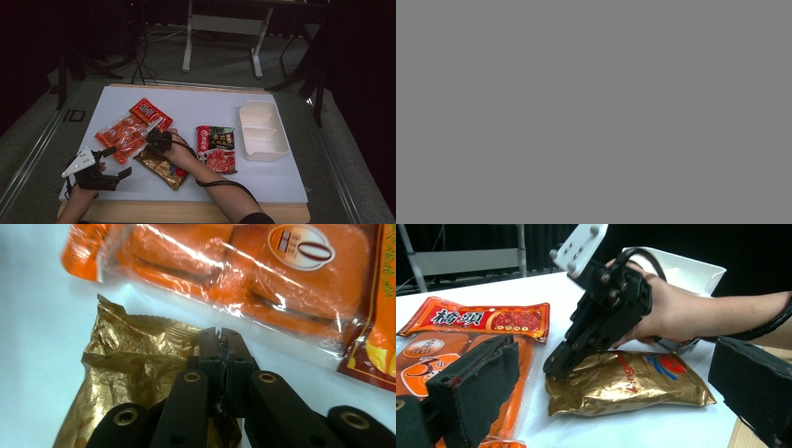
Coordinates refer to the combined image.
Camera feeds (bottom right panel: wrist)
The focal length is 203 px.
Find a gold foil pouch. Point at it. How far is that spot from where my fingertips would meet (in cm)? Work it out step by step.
Where the fingertips would meet: pixel (612, 347), depth ≈ 11.2 cm
Gold foil pouch: pixel (630, 382), depth ≈ 20.9 cm
Forward = object depth − fingertip depth = 20.9 − 11.2 = 9.7 cm
Right of the fingertips ≈ 2.7 cm
Down from the fingertips ≈ 4.1 cm
Straight-line distance = √(forward² + right² + down²) = √(9.7² + 2.7² + 4.1²) = 10.9 cm
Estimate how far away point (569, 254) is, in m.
0.168
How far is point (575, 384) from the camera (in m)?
0.207
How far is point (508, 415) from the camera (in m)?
0.182
